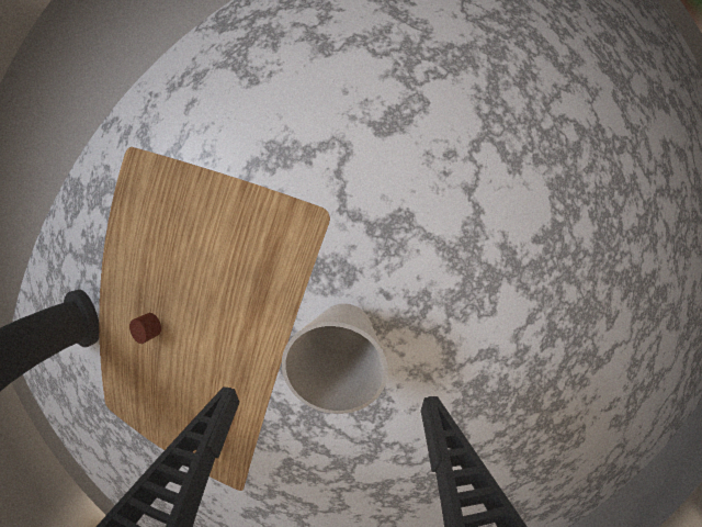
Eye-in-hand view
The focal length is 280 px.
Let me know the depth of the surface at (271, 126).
24.5 centimeters
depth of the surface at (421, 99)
23.2 centimeters
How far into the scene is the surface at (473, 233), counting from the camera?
24.6 centimeters
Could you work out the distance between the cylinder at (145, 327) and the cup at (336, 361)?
22.0 centimeters
